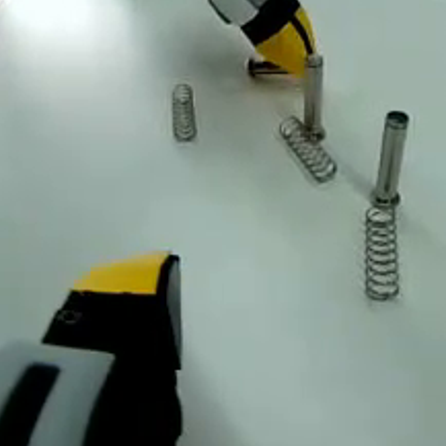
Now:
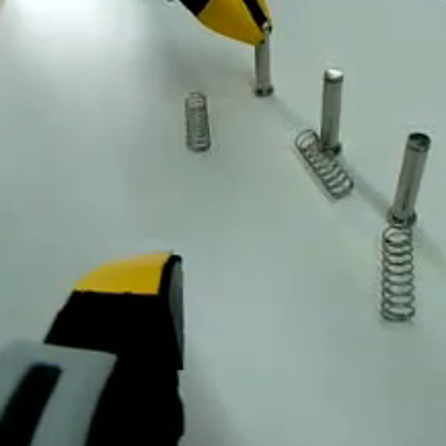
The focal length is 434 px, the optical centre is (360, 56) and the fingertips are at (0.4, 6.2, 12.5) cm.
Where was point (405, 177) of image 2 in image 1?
[386, 157]
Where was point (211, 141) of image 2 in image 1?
[197, 131]
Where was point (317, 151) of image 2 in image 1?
[301, 136]
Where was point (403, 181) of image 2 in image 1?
[384, 162]
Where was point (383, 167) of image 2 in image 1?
[365, 149]
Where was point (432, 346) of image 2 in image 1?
[418, 326]
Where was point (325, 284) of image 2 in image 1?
[311, 270]
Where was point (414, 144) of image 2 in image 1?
[392, 123]
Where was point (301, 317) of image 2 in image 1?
[286, 299]
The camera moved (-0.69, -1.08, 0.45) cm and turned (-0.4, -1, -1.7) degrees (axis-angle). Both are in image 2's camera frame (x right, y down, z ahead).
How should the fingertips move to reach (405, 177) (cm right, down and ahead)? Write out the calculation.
Same point in image 1: (386, 157)
Lens distortion: too large to triangulate
Estimated depth ≈ 21.0 cm
Right of the camera ≈ 2.3 cm
Down from the camera ≈ 6.1 cm
Offset = (right, down, depth) − fingertips = (2.3, 6.1, 21.0) − (0.4, 6.2, 12.5) = (1.9, -0.1, 8.5) cm
Between the fingers? no
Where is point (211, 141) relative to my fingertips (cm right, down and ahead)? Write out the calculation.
Same point in image 1: (197, 131)
Lens distortion: significant, but it mostly cancels in the depth
Without the rotation = (197, 131) rotated by (0.4, 1, 1.7) degrees = (204, 123)
Shift in y = 123 − 141 = -18 px
Pixels from centre = 123 − 56 = 67 px
Depth = (focal length × move down − pixels from centre × move ahead) / shift = (434 × (-1.08) − 67 × 0.45) / (-18) = (-468.72 − 30.15) / (-18) = -498.87 / (-18) = 27.7 cm
Right of the camera ≈ -10.0 cm
Down from the camera ≈ 5.7 cm
Offset = (right, down, depth) − fingertips = (-10.0, 5.7, 27.7) − (0.4, 6.2, 12.5) = (-10.4, -0.5, 15.2) cm
Between the fingers? no
